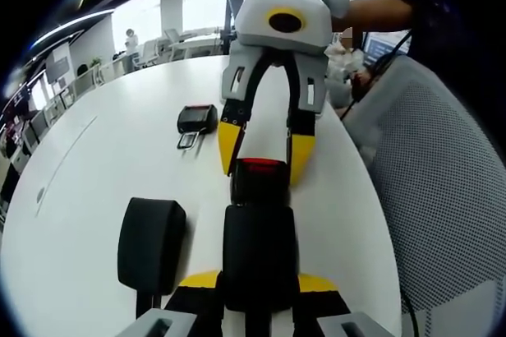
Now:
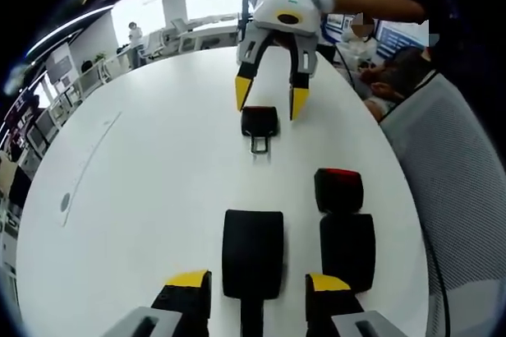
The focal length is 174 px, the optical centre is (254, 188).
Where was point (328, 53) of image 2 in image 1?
hidden
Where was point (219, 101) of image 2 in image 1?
[173, 105]
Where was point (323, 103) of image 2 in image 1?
[275, 102]
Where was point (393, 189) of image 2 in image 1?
[349, 185]
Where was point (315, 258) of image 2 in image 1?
hidden
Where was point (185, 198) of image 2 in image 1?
[119, 189]
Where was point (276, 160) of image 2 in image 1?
[204, 155]
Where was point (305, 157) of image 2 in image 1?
hidden
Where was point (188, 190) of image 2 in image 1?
[123, 182]
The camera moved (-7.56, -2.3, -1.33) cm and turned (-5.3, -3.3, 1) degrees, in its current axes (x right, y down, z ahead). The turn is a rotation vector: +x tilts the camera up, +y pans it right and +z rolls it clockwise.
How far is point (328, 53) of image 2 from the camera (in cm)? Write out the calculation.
Same point in image 1: hidden, so can't triangulate
Estimated depth ≈ 117.3 cm
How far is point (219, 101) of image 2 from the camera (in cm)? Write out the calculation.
Same point in image 1: (173, 105)
Lens distortion: too large to triangulate
Estimated depth ≈ 27.5 cm
